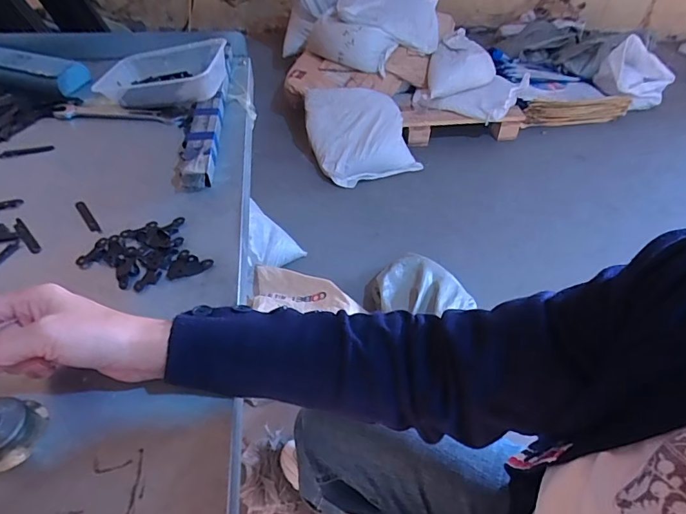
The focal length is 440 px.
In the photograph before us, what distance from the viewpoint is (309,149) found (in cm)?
203.0

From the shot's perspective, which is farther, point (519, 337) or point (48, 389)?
point (48, 389)

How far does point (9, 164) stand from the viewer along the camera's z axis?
0.538 m

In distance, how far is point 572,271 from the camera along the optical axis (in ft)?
5.653

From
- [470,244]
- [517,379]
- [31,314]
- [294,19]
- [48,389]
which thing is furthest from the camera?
[294,19]

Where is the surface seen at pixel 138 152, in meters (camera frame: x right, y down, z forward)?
(-0.243, -0.127, 0.561)

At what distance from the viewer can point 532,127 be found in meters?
2.304

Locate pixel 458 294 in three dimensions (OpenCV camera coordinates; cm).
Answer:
(36.6, 11.6, 136.5)

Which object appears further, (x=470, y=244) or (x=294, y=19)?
(x=294, y=19)

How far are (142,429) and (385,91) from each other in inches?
78.90

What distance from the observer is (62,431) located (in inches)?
12.93

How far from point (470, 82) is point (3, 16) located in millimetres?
1776

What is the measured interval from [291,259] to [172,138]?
97.3 centimetres

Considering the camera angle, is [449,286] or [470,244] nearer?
[449,286]

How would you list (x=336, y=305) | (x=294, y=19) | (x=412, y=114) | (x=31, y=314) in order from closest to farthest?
(x=31, y=314) < (x=336, y=305) < (x=412, y=114) < (x=294, y=19)

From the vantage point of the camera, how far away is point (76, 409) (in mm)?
338

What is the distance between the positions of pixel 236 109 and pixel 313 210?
108.6 centimetres

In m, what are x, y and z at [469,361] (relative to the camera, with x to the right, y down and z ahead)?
(0.087, 0.071, 0.297)

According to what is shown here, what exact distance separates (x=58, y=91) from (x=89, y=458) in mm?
531

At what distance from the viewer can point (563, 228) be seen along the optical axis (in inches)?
74.54

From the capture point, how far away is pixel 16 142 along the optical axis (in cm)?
56.7

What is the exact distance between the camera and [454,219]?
1868 mm

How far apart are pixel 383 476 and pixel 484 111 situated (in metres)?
1.918
